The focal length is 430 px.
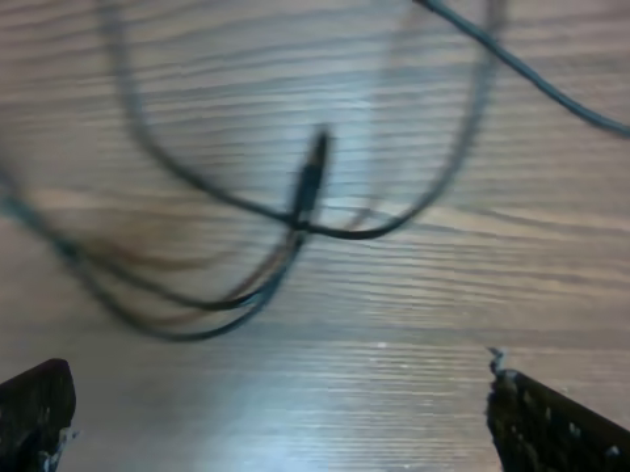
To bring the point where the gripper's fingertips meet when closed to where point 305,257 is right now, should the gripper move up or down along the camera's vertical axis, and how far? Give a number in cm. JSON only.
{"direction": "up", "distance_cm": 2.2}

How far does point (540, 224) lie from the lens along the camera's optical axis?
261 millimetres

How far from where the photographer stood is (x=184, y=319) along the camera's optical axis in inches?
9.11

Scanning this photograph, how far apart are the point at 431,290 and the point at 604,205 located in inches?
4.65

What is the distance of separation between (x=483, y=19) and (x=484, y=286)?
152 millimetres

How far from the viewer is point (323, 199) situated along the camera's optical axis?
237 millimetres

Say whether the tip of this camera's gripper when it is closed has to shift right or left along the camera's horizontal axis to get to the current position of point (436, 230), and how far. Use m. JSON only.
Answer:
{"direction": "right", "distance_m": 0.076}

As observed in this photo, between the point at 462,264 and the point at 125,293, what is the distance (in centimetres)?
19.2

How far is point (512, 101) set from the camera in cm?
24.9

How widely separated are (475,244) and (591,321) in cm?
9.3

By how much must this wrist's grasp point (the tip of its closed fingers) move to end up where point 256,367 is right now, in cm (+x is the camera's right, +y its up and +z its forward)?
(-2.6, -4.1, 14.6)

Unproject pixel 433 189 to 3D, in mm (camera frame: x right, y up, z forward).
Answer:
(67, 26, 247)

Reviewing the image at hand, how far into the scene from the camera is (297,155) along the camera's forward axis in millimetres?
232

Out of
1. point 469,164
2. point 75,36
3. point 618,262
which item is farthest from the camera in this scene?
point 618,262

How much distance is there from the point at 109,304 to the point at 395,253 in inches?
6.34

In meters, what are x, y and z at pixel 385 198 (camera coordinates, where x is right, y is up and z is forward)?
(0.039, 0.021, 0.243)

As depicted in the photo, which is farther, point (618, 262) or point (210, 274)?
point (618, 262)

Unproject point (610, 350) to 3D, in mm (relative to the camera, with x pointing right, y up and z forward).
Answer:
(186, -72, 279)

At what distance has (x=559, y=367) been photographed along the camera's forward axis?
0.274 m

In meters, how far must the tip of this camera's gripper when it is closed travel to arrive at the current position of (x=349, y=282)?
0.152

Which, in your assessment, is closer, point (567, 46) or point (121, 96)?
point (121, 96)

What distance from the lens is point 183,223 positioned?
0.226 metres

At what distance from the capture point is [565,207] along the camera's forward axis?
0.262 m

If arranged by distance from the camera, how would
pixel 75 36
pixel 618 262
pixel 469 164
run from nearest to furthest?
1. pixel 75 36
2. pixel 469 164
3. pixel 618 262

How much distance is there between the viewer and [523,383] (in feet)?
0.287

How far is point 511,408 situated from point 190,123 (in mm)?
193

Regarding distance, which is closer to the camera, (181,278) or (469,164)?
(181,278)
